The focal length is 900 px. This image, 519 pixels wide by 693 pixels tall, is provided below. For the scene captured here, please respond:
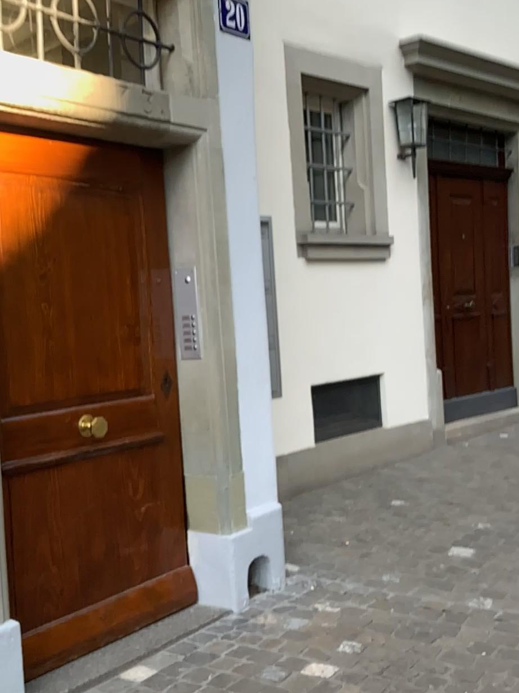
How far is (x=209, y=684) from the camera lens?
2.79 metres

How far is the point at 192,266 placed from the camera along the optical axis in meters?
3.50

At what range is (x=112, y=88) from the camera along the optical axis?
10.0 feet

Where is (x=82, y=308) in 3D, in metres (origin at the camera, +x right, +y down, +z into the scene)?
(-0.63, -0.14, 3.22)

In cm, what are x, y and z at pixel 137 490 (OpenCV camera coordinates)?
(-46, 54, 342)

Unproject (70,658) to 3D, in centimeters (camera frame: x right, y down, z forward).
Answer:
(-63, 103, 299)

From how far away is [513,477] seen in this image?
4914 millimetres

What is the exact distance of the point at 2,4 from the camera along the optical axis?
3573 mm

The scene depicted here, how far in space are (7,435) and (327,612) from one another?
1.32 meters

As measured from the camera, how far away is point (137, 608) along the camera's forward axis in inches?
131

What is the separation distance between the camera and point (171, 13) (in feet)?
11.4

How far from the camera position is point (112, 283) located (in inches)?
132

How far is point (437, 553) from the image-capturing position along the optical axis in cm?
385

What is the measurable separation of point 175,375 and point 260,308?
52cm

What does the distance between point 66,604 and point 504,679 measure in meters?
1.46
